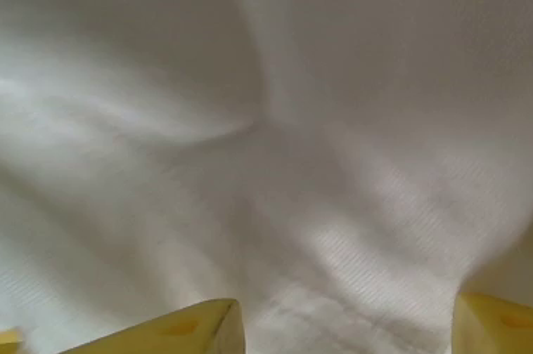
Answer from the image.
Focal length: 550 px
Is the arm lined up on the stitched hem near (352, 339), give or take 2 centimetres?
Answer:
Yes.
